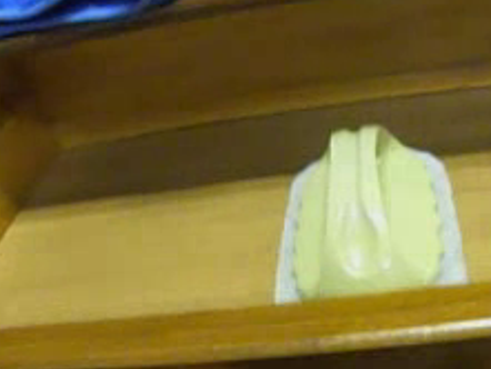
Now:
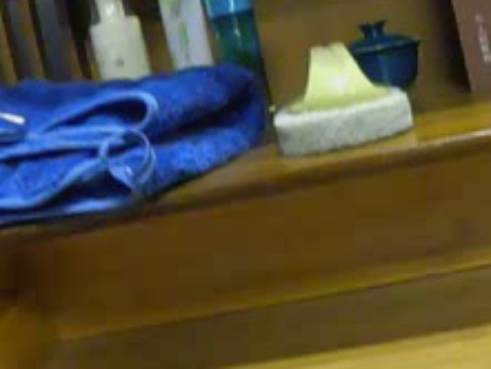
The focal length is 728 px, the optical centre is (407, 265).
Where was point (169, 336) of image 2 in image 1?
[175, 151]
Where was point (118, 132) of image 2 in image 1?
out of view
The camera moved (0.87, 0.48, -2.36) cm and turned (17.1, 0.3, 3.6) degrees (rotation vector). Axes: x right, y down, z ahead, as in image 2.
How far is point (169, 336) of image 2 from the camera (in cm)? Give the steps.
Match in image 1: (175, 151)
Lens distortion: too large to triangulate
Depth ~ 45.8 cm
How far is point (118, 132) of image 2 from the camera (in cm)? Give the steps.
Match in image 1: out of view, so can't triangulate
Depth ~ 34.8 cm
